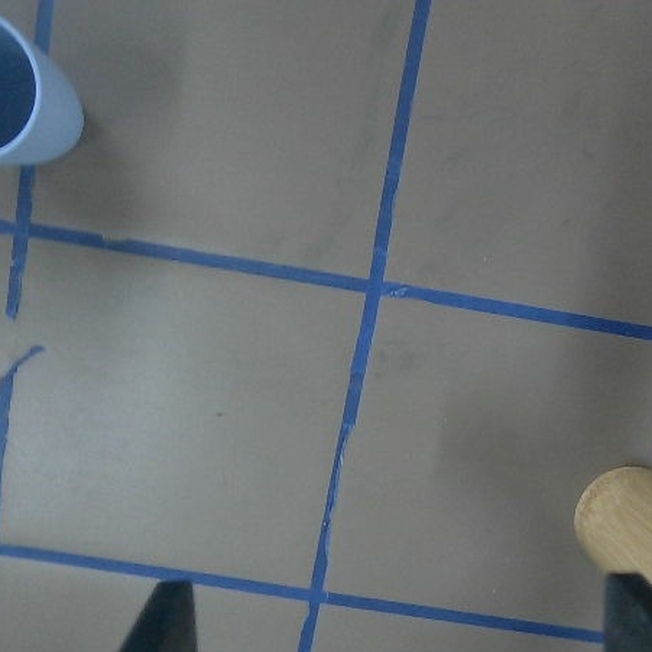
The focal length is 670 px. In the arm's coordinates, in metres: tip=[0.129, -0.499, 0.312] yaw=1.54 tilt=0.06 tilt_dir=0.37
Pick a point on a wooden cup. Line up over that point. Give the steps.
Wooden cup: pixel (636, 524)
Going straight down, the gripper lands at: (353, 362)
Error right in the picture ≈ 0.172 m
Error up in the picture ≈ -0.091 m
Picture right, in the arm's axes = (cos(yaw), sin(yaw)) = (cos(1.54), sin(1.54)) = (0.031, 1.000)
Picture up, in the arm's axes = (-sin(yaw), cos(yaw)) = (-1.000, 0.031)
Move = error right × picture right + error up × picture up = 0.172 × (0.031, 1.000) + (-0.091) × (-1.000, 0.031) = (0.096, 0.169) m
Target = tip + move = (0.129, -0.499) + (0.096, 0.169) = (0.225, -0.330) m
Distance to move = √(0.096² + 0.169²) = 0.194 m
Lined up before moving (within 0.02 m)? 0.194 ≥ 0.02, so no
